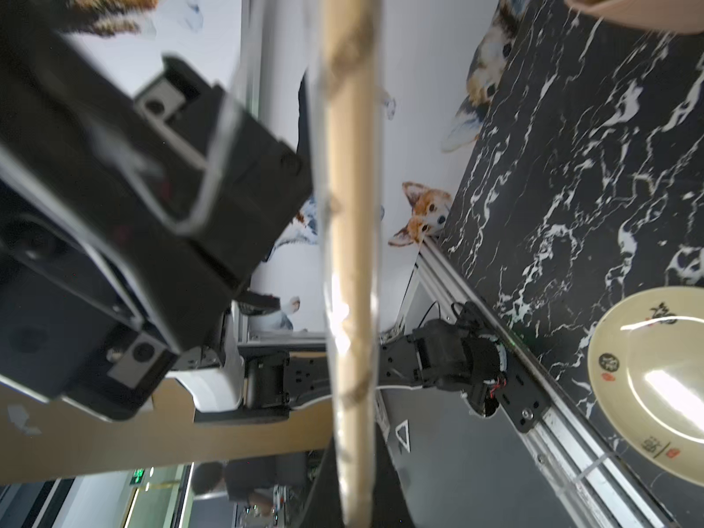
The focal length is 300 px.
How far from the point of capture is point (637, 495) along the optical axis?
278 millimetres

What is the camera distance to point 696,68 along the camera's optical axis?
0.851 feet

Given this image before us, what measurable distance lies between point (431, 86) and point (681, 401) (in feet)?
1.703

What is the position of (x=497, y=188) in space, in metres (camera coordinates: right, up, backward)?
(0.244, 0.117, -0.488)

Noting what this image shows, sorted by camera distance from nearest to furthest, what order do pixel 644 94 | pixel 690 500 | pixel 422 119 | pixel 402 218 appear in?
pixel 690 500
pixel 644 94
pixel 422 119
pixel 402 218

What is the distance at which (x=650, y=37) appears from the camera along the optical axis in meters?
0.296

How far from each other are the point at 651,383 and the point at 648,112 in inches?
9.87

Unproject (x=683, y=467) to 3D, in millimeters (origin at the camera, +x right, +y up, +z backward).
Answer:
(281, -161, -239)

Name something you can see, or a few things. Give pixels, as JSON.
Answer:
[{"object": "chopsticks", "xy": [348, 256]}]

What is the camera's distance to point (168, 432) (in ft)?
3.320

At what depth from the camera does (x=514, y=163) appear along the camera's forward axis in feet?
1.502

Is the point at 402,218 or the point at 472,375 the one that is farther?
the point at 402,218

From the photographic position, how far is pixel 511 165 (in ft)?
1.517

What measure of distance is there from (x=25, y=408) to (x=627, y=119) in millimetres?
1416

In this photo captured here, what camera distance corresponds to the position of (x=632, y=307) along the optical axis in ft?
0.922

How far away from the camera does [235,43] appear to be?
443 mm

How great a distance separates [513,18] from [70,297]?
2.226 feet

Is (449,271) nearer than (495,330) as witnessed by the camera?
No
